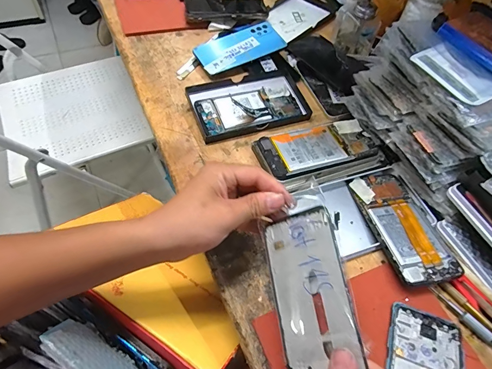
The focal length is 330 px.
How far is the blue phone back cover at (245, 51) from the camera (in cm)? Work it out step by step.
Edge pixels: (200, 63), (278, 34)
Actual size ≈ 14.9 cm
Size in the image = sqrt((278 - 200)^2 + (63 - 34)^2) = 83 px
Distance from the camera = focal length * actual size / size in the image = 330 * 14.9 / 83 = 59.2 cm
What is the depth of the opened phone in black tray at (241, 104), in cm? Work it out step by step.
Edge pixels: (195, 117), (301, 92)
Actual size ≈ 17.2 cm
Size in the image = sqrt((301 - 195)^2 + (117 - 92)^2) = 109 px
Distance from the camera = focal length * actual size / size in the image = 330 * 17.2 / 109 = 52.1 cm
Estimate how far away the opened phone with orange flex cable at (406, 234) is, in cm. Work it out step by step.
Edge pixels: (368, 174), (437, 283)
Actual size ≈ 16.2 cm
Size in the image = sqrt((437 - 368)^2 + (283 - 174)^2) = 129 px
Distance from the camera = focal length * actual size / size in the image = 330 * 16.2 / 129 = 41.4 cm
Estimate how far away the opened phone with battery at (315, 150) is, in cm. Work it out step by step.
Edge pixels: (259, 163), (369, 135)
Actual size ≈ 16.0 cm
Size in the image = sqrt((369 - 259)^2 + (163 - 135)^2) = 114 px
Distance from the camera = focal length * actual size / size in the image = 330 * 16.0 / 114 = 46.3 cm
